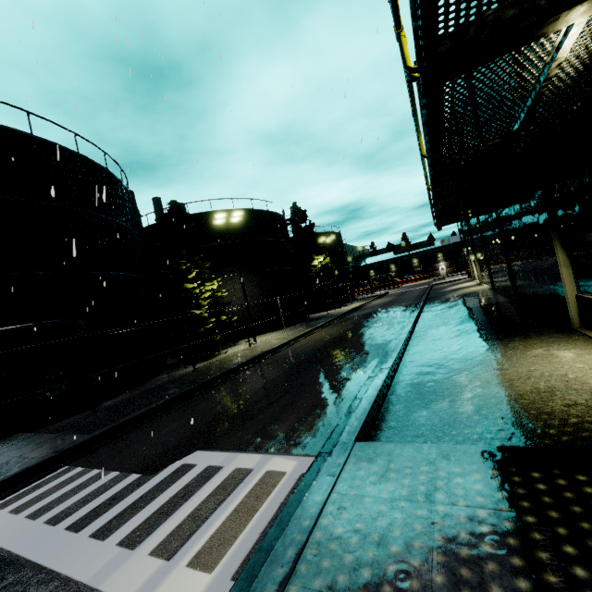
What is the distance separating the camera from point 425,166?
8.16 m

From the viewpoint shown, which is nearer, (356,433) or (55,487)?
(356,433)

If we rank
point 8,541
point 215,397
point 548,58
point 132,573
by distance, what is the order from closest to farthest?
point 132,573 < point 548,58 < point 8,541 < point 215,397

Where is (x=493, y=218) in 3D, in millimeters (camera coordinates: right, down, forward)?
(11300, -4420, 16938)

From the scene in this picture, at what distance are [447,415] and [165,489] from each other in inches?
222

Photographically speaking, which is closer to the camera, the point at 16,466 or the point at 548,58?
the point at 548,58

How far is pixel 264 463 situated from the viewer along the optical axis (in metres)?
5.47

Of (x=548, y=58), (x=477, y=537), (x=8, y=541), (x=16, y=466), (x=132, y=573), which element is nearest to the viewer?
(x=477, y=537)

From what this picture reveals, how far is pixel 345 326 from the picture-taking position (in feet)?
72.4

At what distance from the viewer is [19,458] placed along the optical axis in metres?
7.92

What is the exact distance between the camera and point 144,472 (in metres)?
6.17

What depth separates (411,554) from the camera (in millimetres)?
2805

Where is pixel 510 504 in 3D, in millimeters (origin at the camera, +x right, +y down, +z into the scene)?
(2254, 2195, 3115)

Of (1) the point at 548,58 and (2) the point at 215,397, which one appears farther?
(2) the point at 215,397

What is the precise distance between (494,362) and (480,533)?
19.6 feet

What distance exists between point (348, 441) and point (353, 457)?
450mm

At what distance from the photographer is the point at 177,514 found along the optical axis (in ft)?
15.0

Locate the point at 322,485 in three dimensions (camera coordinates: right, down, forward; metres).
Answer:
(0.36, 2.59, 4.05)

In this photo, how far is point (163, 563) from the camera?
12.1 feet

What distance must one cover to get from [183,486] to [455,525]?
4451 mm

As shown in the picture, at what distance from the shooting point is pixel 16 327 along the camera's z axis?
436 inches

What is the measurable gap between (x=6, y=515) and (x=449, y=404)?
9156 millimetres

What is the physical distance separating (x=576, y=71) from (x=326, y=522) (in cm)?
720
